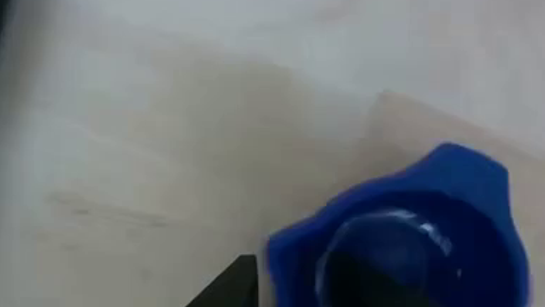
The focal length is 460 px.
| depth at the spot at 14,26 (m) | 0.109 |
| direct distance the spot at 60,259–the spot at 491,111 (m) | 0.119 |
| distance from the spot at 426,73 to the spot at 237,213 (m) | 0.061 |
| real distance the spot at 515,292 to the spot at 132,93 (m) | 0.102 |
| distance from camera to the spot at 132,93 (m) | 0.113 |
